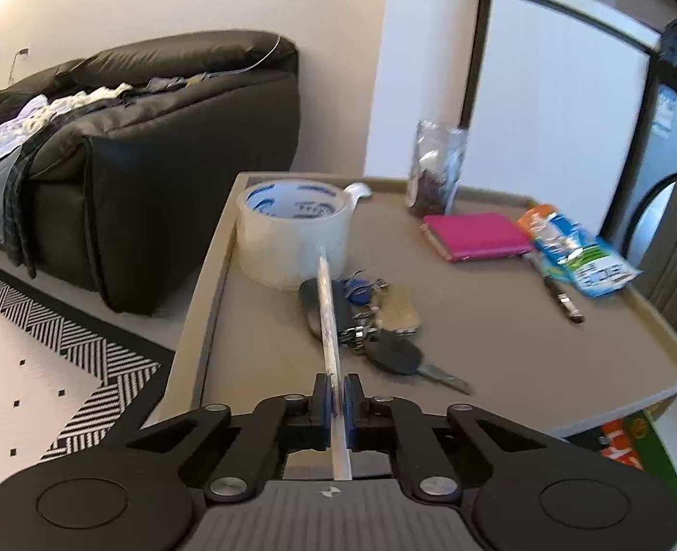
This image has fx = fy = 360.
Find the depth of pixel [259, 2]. Maybe 127.5cm.
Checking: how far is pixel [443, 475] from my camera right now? Estimated at 6.3cm.
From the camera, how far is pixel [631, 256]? Its depth is about 78.9cm.
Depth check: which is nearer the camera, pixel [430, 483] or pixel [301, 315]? The nearer one is pixel [430, 483].
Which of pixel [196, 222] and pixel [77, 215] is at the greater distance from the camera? Pixel [196, 222] is further.
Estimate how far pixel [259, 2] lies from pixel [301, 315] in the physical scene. About 168.4cm.
